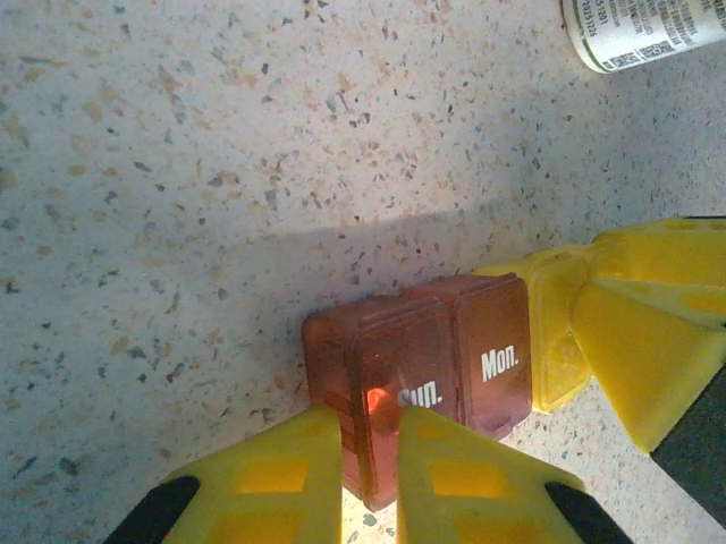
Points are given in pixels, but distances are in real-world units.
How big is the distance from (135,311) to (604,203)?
0.179m

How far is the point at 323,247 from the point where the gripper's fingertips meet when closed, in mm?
42

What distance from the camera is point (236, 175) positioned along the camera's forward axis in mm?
90

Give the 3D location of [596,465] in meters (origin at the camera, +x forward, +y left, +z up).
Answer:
(0.190, -0.101, -0.084)

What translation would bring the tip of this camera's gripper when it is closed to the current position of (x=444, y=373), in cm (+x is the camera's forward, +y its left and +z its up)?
(0.3, -1.6, 1.2)

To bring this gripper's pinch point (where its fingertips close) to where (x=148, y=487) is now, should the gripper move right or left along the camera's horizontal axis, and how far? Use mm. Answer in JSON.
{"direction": "left", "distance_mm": 42}

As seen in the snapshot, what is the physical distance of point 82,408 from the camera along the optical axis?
76mm

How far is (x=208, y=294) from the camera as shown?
0.088 metres

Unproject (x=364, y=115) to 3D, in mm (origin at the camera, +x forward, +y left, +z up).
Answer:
(109, 0, 39)

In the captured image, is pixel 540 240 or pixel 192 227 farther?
pixel 540 240

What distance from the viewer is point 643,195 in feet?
0.674

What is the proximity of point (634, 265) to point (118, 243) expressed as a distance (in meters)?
0.157

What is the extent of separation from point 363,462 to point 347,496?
0.030 metres

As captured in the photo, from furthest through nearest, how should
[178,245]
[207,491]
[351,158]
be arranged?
1. [351,158]
2. [178,245]
3. [207,491]

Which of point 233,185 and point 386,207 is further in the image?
point 386,207

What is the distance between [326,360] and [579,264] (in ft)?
0.253

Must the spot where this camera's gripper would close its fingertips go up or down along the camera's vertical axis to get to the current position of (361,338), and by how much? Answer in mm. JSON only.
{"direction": "up", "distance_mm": 22}

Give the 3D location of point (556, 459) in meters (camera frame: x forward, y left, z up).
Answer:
(0.170, -0.075, -0.073)

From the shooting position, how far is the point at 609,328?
0.355ft

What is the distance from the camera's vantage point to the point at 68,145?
0.073 metres

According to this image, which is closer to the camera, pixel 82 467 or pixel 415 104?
pixel 82 467

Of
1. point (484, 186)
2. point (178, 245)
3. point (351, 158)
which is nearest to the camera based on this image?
point (178, 245)

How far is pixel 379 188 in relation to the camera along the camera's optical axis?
11.2 cm

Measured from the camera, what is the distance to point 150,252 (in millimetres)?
81

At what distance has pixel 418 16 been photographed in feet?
0.385

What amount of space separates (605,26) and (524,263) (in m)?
0.092

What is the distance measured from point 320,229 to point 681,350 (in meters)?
0.081
